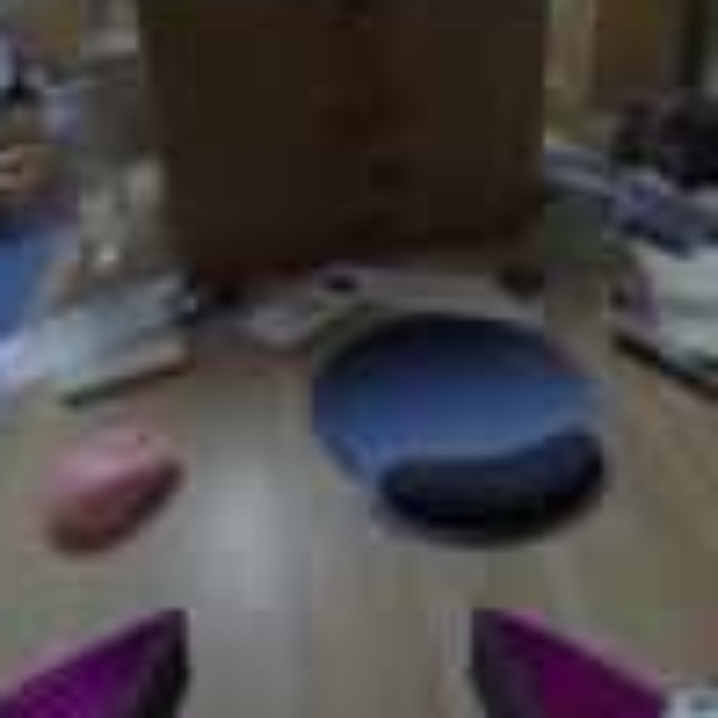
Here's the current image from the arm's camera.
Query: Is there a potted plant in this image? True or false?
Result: false
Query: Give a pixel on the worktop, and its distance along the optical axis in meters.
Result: column 228, row 583, 0.367 meters
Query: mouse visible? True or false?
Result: true
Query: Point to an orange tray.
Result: I can't spot any orange tray.
